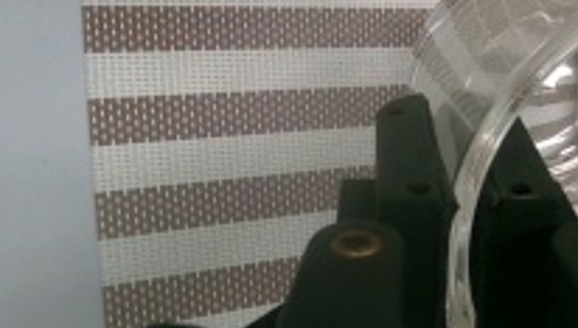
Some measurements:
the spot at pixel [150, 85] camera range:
0.158 meters
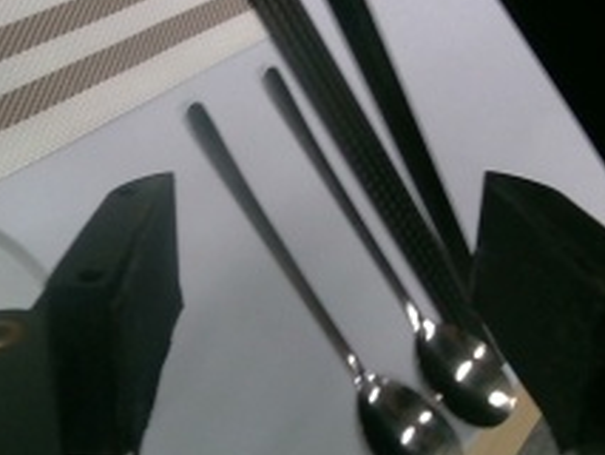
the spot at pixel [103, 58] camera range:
0.230 meters
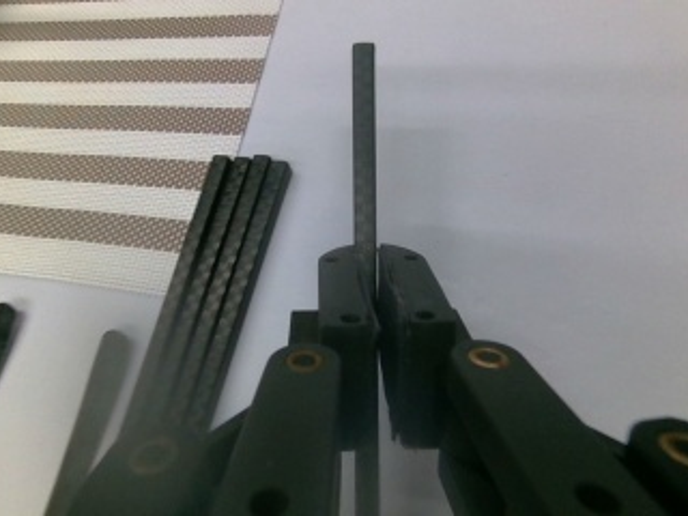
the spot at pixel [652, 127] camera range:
0.137 meters
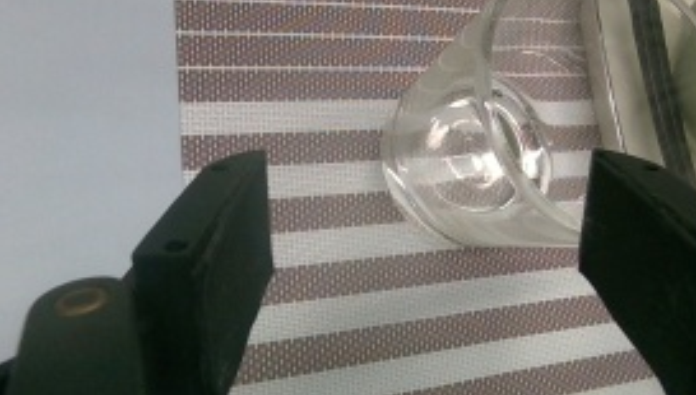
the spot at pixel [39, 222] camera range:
0.167 meters
